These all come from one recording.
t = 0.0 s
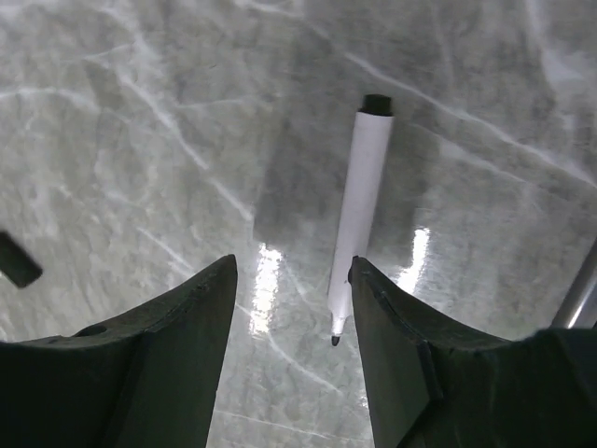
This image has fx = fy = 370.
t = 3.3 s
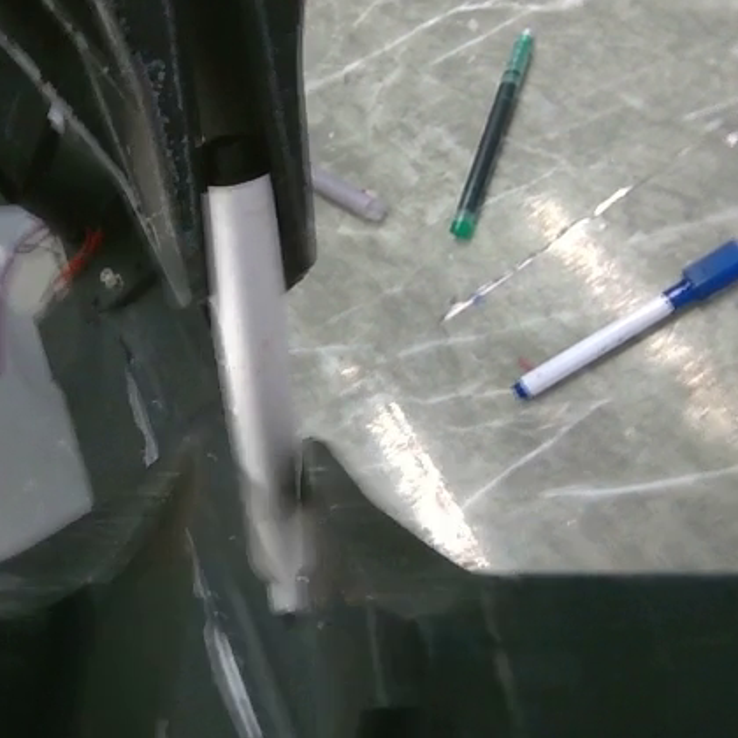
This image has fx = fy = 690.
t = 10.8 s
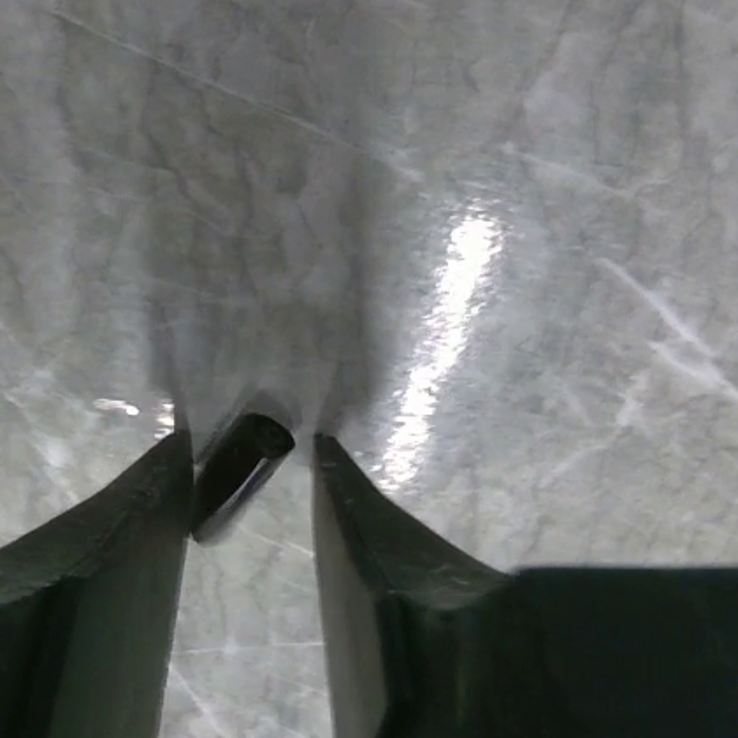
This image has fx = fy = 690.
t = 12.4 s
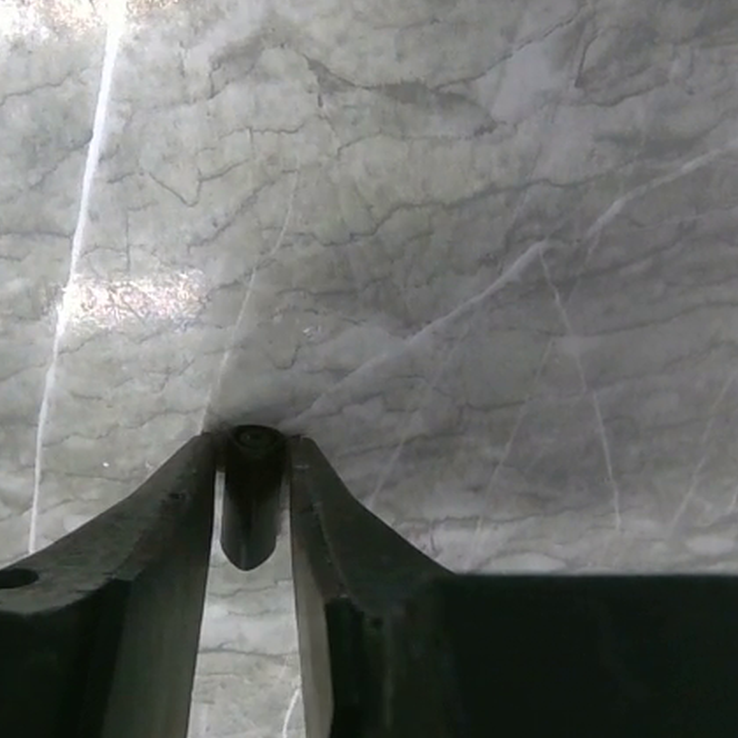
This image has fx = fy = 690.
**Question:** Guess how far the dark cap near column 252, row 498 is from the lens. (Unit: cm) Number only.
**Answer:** 14.7

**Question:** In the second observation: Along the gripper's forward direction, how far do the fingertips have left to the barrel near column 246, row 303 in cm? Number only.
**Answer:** 0.8

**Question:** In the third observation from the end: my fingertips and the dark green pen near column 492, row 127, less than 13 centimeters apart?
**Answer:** no

